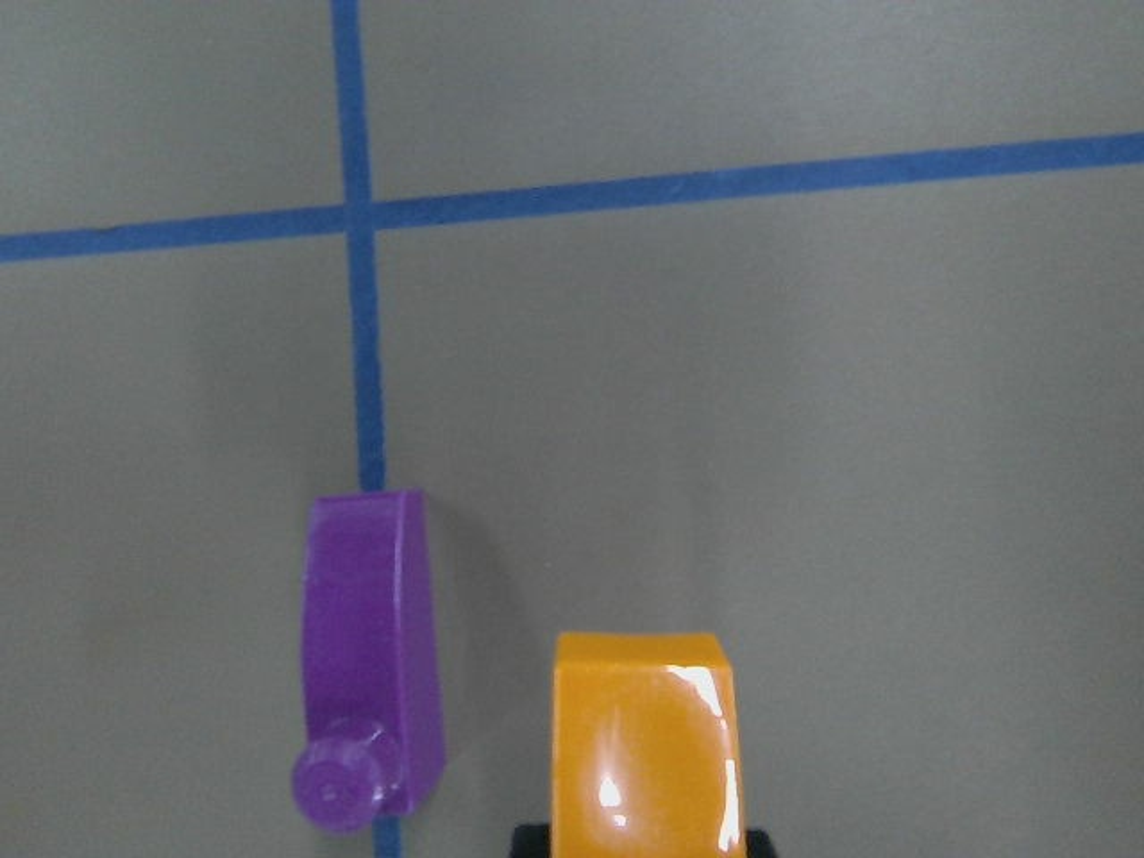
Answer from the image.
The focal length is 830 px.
Imagine someone sliding the purple block seen at (370, 760) over to the orange block seen at (646, 724). Right or left, in the image?
Right.
With the camera as the reference point, is the orange block seen at (646, 724) farther or closer than the purple block seen at (370, 760)?
Closer.
With the gripper camera view in mind, would the purple block seen at (370, 760) be narrower than 1.1 inches?
No.
